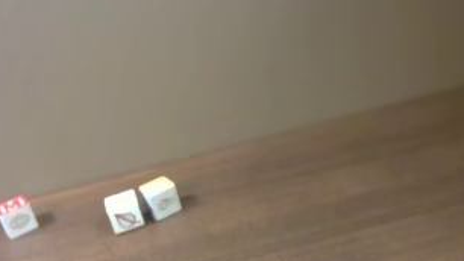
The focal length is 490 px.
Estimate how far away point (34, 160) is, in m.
0.591
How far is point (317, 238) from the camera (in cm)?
43.4
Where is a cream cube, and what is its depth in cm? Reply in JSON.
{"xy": [159, 193], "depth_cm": 49.9}
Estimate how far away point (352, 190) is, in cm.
49.9
